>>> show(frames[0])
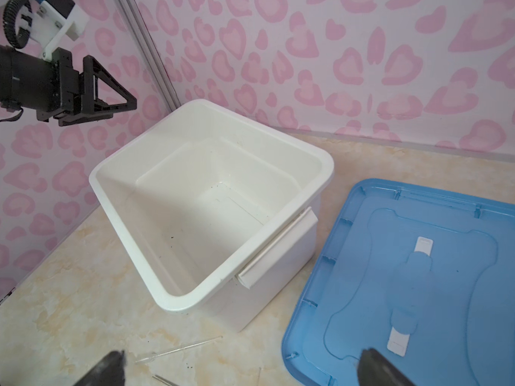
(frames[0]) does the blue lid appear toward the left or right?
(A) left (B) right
(B) right
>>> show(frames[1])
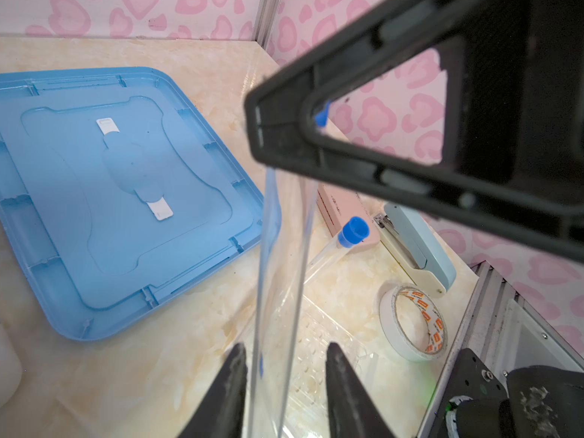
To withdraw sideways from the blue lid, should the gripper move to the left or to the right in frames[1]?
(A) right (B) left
(A) right
